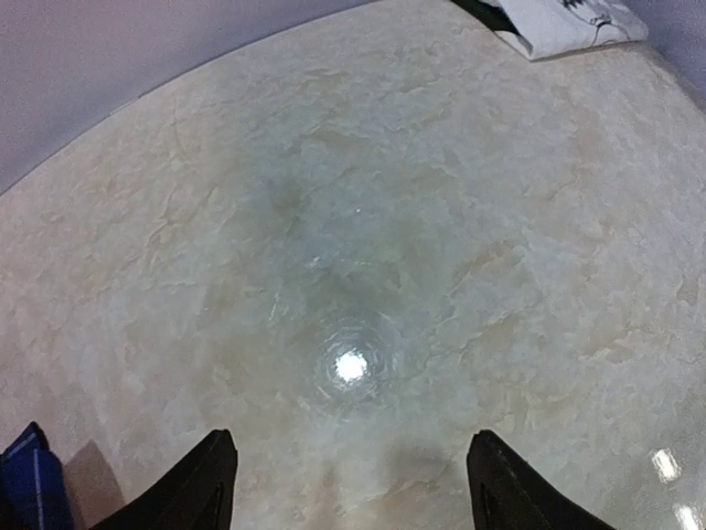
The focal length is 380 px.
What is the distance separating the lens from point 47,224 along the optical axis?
0.33 meters

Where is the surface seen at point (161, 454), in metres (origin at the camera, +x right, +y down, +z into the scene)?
(-0.141, 0.146, 0.231)

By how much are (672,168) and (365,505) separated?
1.449ft

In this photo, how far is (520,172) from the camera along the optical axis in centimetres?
30.6

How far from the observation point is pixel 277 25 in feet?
1.42

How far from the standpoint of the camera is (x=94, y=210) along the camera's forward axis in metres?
0.33

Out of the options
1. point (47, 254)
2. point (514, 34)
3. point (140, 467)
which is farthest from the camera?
point (514, 34)

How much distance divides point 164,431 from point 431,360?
204 millimetres

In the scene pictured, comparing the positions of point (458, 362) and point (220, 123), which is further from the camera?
point (220, 123)

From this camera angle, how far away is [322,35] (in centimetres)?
40.5

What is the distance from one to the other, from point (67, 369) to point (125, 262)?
11.4 centimetres

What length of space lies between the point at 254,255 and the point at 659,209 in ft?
1.26

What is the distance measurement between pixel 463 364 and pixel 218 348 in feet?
0.58

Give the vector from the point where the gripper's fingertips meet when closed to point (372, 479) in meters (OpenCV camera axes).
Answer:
(0.014, 0.093, 0.127)

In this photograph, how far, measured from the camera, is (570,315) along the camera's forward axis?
0.25m

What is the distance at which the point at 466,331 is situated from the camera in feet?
0.84

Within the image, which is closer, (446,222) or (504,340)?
(504,340)

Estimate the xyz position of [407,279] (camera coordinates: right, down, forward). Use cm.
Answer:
(4.2, 1.5, 27.4)

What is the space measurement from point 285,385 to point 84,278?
0.22m

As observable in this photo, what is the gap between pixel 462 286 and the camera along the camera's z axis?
0.882 ft

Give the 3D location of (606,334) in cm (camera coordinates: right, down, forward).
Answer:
(20.0, 5.8, 24.3)

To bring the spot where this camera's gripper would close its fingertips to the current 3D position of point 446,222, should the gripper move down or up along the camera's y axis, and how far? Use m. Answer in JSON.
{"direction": "up", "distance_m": 0.082}

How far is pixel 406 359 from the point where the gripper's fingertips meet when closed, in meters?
0.16

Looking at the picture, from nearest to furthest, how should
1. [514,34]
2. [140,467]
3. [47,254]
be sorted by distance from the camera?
[140,467] → [47,254] → [514,34]

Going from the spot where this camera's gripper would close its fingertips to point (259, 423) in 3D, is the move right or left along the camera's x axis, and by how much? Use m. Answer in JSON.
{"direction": "left", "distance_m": 0.063}

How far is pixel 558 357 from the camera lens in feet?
0.79

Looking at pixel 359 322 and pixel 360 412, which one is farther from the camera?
pixel 359 322
